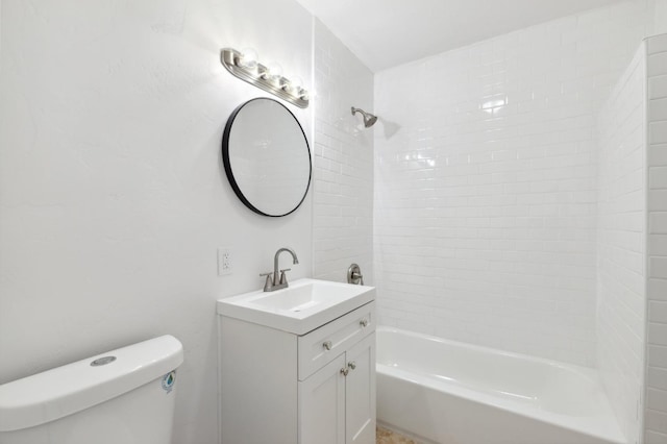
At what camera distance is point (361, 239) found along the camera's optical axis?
8.37 feet

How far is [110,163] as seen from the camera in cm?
103

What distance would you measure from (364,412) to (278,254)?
91 centimetres

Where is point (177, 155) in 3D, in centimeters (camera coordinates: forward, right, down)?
(123, -63, -27)

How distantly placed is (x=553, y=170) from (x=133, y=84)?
2368mm

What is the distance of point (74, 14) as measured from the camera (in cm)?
95

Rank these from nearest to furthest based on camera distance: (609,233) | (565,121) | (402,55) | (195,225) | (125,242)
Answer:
(125,242), (195,225), (609,233), (565,121), (402,55)

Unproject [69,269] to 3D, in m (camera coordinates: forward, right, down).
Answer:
(0.94, -0.81, 0.15)

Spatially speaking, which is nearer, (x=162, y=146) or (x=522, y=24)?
(x=162, y=146)

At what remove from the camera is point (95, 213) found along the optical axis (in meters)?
0.99

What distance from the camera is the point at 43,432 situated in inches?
27.9

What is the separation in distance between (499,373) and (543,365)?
11.0 inches

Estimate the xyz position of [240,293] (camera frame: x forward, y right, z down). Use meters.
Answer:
(1.50, -0.46, 0.35)

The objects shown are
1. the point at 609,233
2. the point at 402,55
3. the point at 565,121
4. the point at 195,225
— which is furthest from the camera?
the point at 402,55

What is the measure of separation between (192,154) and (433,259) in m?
1.92

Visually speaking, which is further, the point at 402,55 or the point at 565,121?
the point at 402,55

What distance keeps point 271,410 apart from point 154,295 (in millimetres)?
633

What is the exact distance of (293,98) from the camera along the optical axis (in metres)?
1.78

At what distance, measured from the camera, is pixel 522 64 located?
6.97ft

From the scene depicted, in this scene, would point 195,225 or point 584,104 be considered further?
point 584,104

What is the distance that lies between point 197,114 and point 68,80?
17.2 inches

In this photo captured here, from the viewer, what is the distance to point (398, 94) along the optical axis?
2.61m

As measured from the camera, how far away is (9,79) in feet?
2.71
